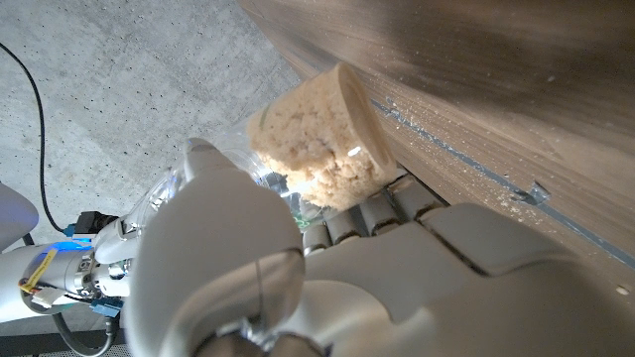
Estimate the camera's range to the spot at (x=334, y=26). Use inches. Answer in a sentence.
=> It's 9in away.
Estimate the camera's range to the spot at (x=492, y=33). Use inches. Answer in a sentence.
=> It's 4in away.
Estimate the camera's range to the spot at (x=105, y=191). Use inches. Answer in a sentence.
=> It's 31in away.
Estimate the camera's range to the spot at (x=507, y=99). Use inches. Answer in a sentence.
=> It's 5in away.
